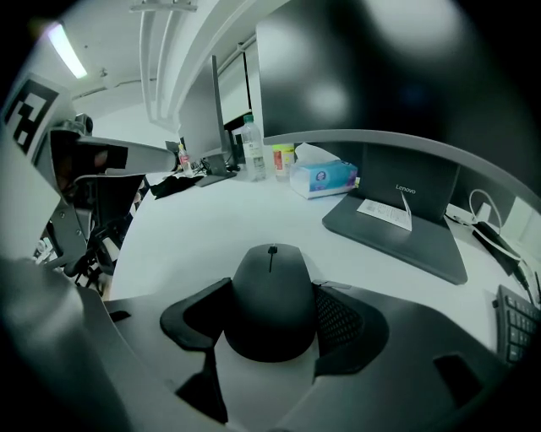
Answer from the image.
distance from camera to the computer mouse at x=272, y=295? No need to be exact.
81 millimeters
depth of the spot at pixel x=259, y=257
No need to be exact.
114 millimeters
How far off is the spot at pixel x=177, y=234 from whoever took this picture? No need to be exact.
202 millimeters
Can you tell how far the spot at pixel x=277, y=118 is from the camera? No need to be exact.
202 millimeters
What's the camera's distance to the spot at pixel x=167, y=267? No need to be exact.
137 millimeters
